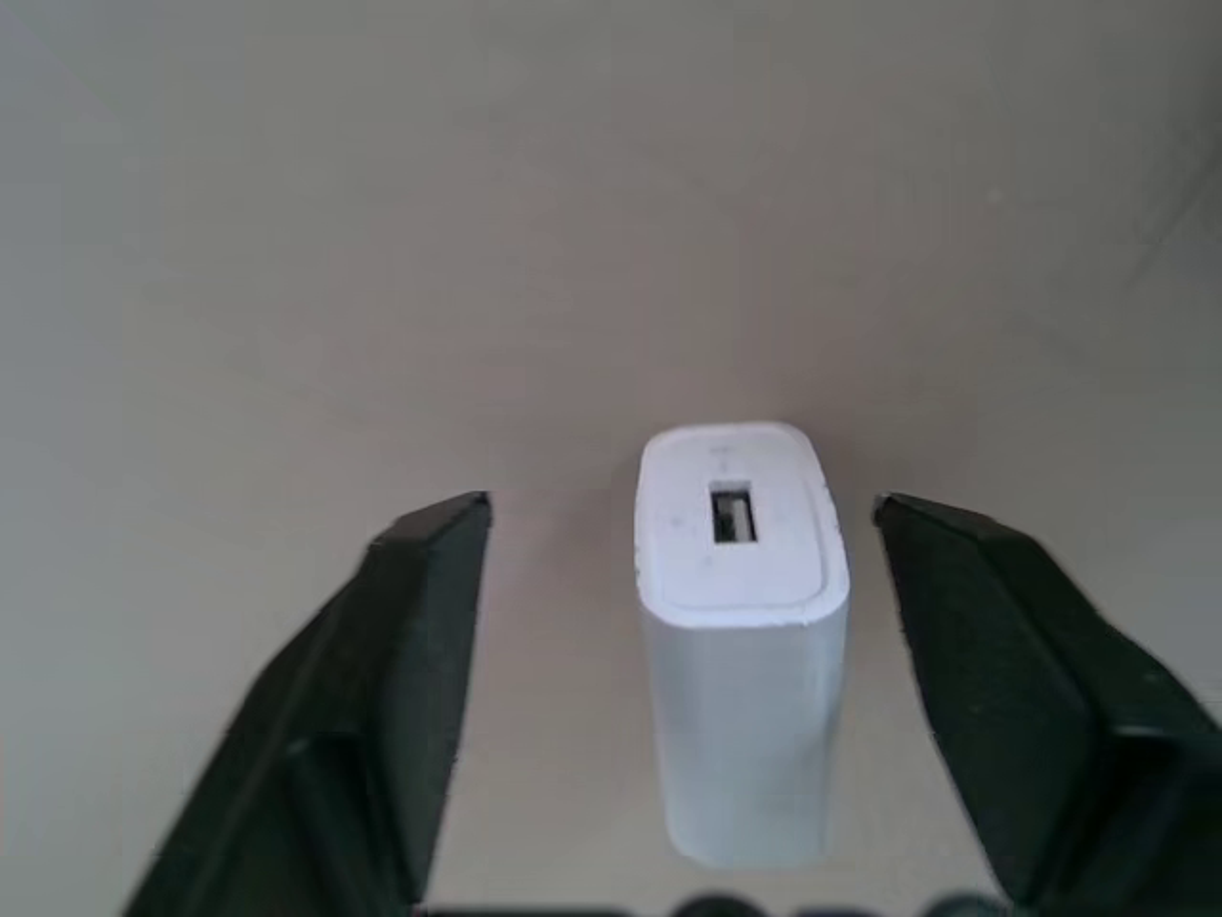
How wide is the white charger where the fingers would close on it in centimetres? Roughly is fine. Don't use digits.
Two centimetres.
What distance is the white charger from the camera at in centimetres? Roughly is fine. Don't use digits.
Eight centimetres.
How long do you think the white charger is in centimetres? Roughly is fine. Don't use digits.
Six centimetres.
